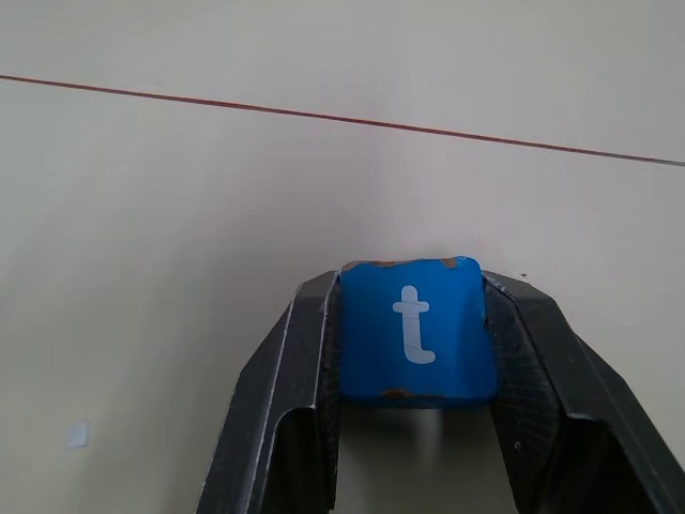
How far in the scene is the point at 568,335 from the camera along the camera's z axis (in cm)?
6.8

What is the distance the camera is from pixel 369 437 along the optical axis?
9.2 centimetres

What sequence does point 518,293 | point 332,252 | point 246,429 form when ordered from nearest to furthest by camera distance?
point 246,429 → point 518,293 → point 332,252

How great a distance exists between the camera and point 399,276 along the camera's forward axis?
98 millimetres

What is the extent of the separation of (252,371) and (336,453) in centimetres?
2.3

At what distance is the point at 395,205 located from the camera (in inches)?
4.97

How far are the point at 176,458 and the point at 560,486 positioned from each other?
0.232 feet

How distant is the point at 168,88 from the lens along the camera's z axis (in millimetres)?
149

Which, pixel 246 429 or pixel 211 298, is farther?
pixel 211 298

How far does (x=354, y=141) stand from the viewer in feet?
0.45

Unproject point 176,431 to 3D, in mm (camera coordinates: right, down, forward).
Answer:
(-34, 37, 89)

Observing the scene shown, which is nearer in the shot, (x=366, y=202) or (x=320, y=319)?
(x=320, y=319)

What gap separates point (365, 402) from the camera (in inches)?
3.41

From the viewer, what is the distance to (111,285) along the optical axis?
0.355 ft

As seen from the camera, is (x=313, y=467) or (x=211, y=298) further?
(x=211, y=298)

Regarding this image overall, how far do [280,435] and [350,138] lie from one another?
0.10 m

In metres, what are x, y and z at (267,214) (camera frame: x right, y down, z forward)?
(-0.020, -0.012, 0.122)

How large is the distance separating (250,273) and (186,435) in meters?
0.04

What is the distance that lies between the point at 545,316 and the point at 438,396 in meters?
0.03

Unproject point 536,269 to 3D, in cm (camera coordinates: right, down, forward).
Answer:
(5.5, 0.3, 11.5)

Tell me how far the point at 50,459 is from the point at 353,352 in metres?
0.07

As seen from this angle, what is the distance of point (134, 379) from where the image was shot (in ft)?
0.31

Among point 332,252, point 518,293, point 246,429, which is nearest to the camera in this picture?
point 246,429
